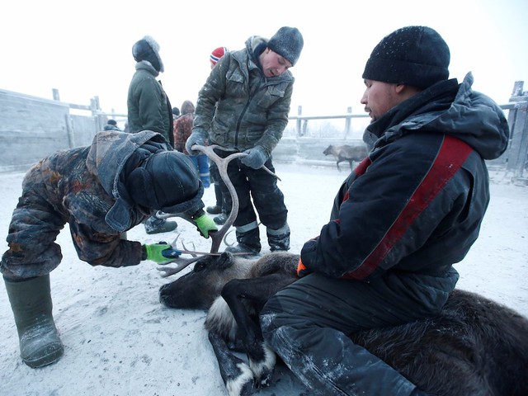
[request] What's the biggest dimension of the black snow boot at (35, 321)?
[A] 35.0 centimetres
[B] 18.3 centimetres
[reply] A
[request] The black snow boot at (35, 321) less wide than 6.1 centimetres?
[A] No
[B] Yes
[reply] A
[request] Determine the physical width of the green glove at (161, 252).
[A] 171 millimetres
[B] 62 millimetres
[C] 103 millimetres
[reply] C
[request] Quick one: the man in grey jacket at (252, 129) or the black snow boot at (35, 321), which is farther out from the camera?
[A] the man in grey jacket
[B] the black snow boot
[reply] A
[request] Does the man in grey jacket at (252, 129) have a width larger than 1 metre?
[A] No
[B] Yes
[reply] A
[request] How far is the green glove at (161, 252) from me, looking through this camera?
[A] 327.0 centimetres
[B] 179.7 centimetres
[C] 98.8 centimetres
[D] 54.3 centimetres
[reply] B
